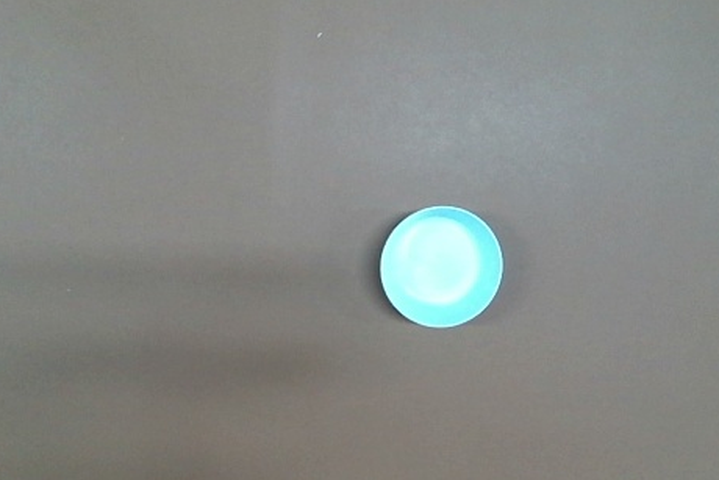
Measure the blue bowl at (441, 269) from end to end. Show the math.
True size ≈ 12.5 cm
Opposite edges: (379, 267), (502, 267)
Size in the image = 502 - 379 = 123 px
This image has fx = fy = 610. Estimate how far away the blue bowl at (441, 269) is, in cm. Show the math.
Distance = focal length * true size / size in the image = 610 * 12.5 / 123 = 62.0 cm
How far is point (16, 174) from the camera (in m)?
0.620
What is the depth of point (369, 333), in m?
0.655
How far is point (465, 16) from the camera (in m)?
0.589
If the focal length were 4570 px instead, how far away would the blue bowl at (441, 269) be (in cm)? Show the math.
Distance = focal length * true size / size in the image = 4570 * 12.5 / 123 = 464.4 cm
